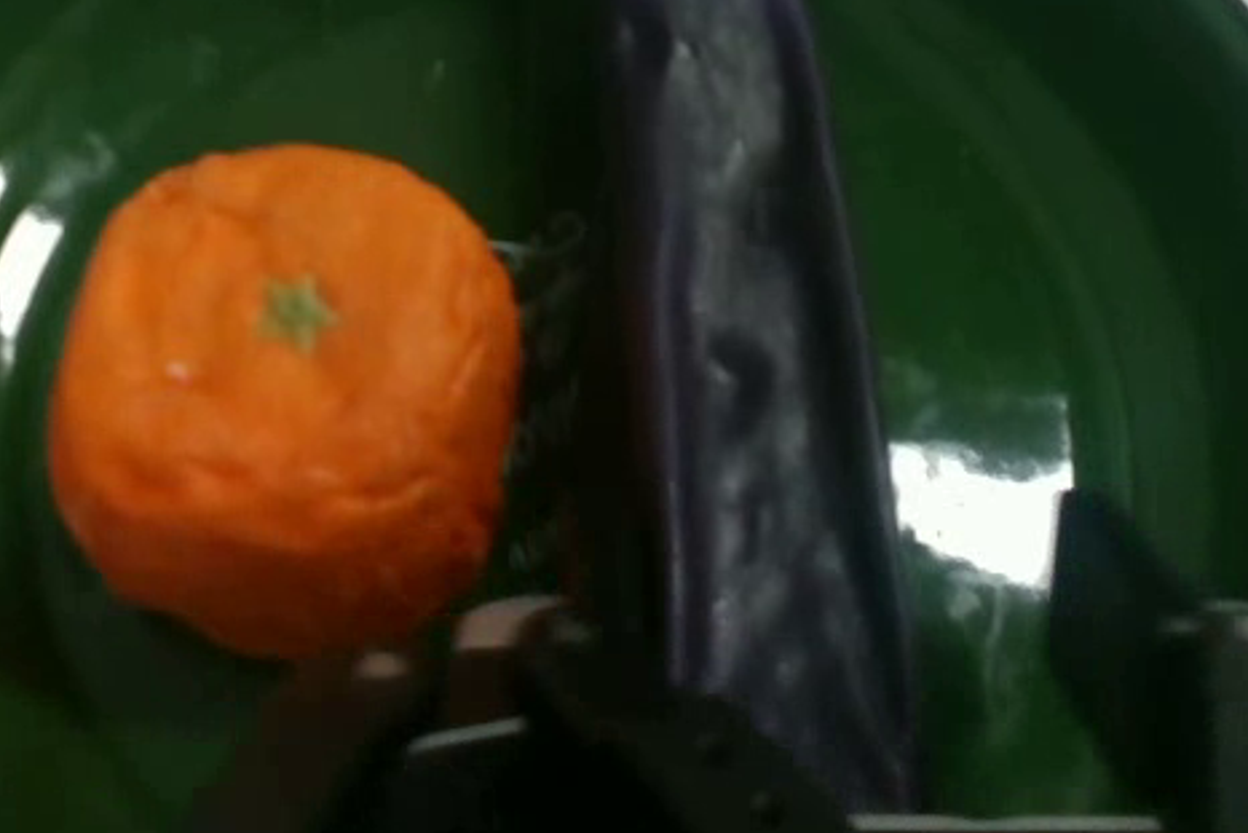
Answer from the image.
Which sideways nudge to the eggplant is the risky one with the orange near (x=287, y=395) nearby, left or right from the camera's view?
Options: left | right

left

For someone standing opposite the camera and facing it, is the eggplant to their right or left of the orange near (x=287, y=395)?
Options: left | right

left

